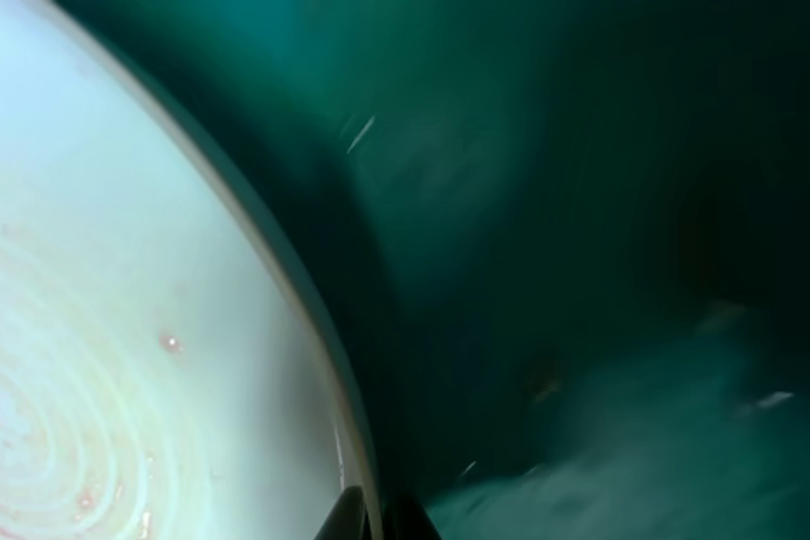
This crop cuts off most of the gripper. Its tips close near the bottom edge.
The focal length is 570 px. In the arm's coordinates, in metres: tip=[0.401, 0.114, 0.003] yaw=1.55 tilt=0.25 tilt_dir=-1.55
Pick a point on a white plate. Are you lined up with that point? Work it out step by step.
White plate: pixel (86, 404)
Going straight down, the gripper lands at: (384, 498)
Error right in the image ≈ -0.060 m
Error up in the image ≈ 0.009 m
Image right, in the arm's axes = (cos(yaw), sin(yaw)) = (cos(1.55), sin(1.55)) = (0.021, 1.000)
Image up, in the arm's axes = (-sin(yaw), cos(yaw)) = (-1.000, 0.021)
Move = error right * image right + error up * image up = -0.060 * (0.021, 1.000) + 0.009 * (-1.000, 0.021) = (-0.010, -0.060) m
New position = tip + move = (0.401, 0.114) + (-0.010, -0.060) = (0.391, 0.054) m
Length of the move = sqrt((-0.010)^2 + (-0.060)^2) = 0.061 m
Lined up (within 0.02 m)? 0.061 >= 0.02, so no
